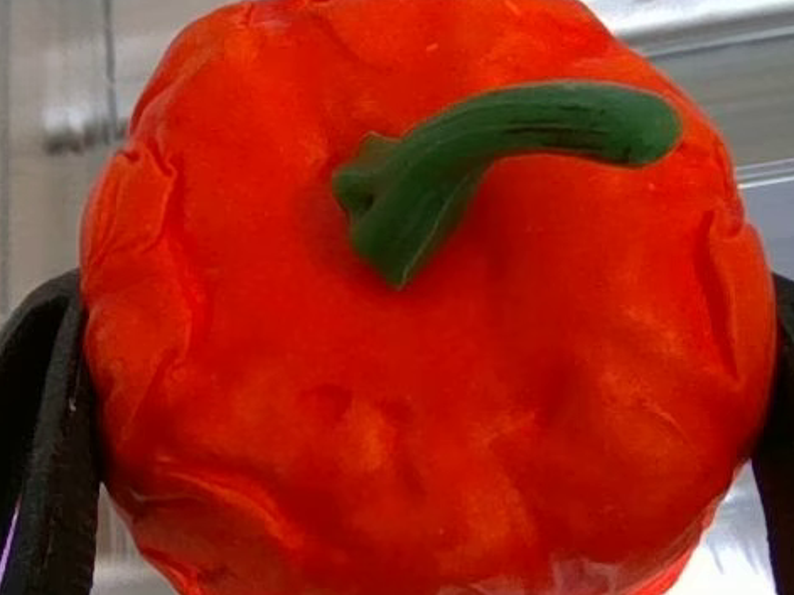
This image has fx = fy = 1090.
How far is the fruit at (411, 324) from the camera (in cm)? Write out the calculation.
Actual size: about 6.2 cm
Edge pixels: (94, 380), (763, 263)
Apparent size = sqrt((763 - 94)^2 + (380 - 263)^2) = 679 px
Distance from the camera = focal length * actual size / apparent size = 1090 * 6.2 / 679 = 10.0 cm
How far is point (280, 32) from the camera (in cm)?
10.5
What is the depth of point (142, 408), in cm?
9.6
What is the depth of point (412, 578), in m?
0.09
